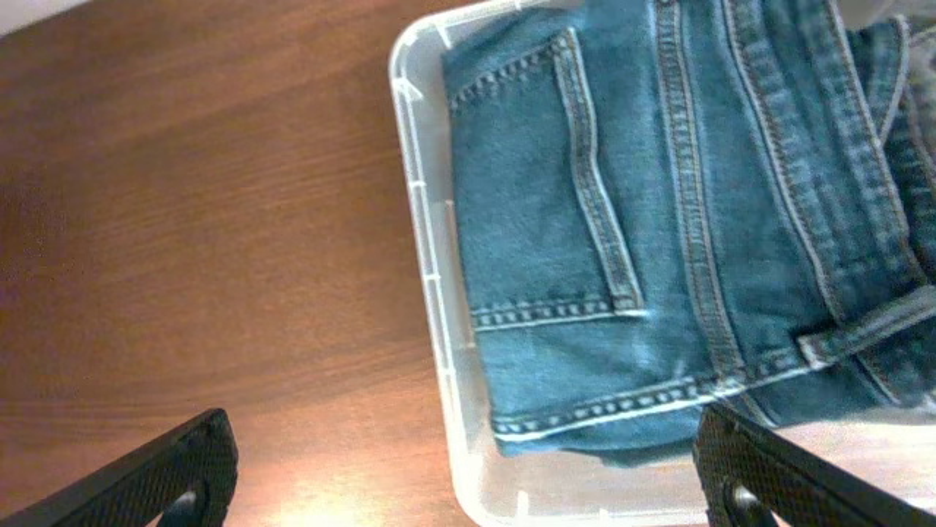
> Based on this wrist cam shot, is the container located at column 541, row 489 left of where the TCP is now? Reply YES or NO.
NO
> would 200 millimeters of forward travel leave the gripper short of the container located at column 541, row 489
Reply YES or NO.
NO
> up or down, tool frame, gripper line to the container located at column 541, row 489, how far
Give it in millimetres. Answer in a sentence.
The TCP, moving up or down in the tool frame to center on the container located at column 541, row 489, needs to go 160 millimeters down.
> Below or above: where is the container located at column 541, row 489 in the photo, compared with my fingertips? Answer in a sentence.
The container located at column 541, row 489 appears below the fingertips in the photo.
